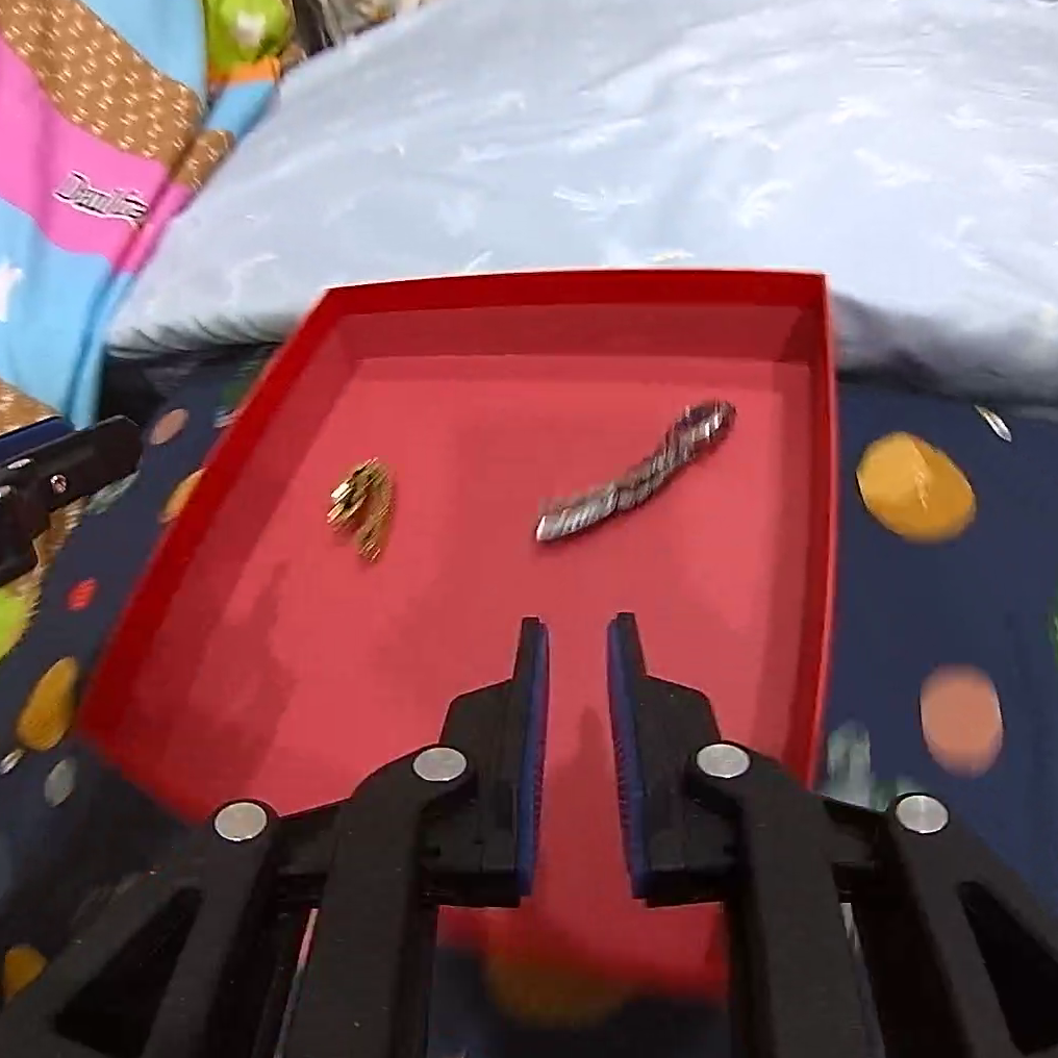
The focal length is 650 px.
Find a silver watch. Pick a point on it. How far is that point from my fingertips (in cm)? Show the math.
Where the fingertips would meet: at (580, 659), depth ≈ 12.9 cm
Silver watch: at (638, 472), depth ≈ 24.5 cm
Forward = object depth − fingertip depth = 24.5 − 12.9 = 11.6 cm
Right of the fingertips ≈ 2.3 cm
Down from the fingertips ≈ -4.0 cm
Total distance = √(forward² + right² + down²) = √(11.6² + 2.3² + (-4.0)²) = 12.5 cm
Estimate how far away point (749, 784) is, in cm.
7.1
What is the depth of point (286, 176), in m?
0.450
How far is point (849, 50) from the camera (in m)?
0.431
